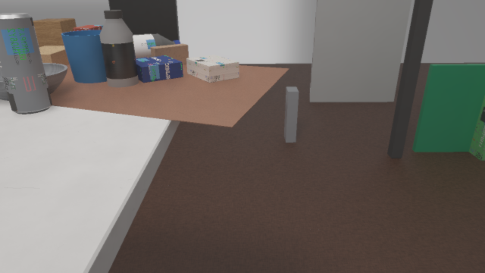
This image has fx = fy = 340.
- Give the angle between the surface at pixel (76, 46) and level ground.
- 87°
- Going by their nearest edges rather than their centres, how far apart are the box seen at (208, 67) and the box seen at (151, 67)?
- 2.0 cm
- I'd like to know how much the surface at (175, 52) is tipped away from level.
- 90°
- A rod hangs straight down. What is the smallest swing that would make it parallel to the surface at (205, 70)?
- 0°
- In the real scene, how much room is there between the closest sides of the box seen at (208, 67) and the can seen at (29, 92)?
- 26.4 cm
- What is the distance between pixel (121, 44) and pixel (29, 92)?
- 17.7 cm
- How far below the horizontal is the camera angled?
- 23°
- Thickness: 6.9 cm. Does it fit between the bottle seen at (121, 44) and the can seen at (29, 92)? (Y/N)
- Y
